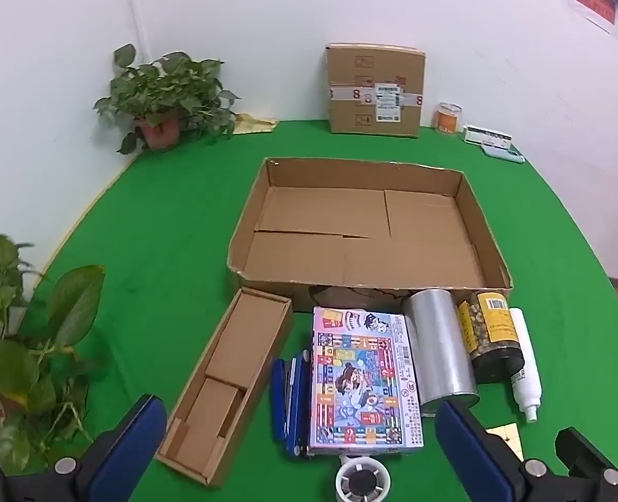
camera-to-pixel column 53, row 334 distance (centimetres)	30
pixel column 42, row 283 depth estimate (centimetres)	58
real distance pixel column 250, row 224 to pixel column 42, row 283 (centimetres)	54
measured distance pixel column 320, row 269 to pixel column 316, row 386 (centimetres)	24
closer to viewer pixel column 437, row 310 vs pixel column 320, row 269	pixel column 437, row 310
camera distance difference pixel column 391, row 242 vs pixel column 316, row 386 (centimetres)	24
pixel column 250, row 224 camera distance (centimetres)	59
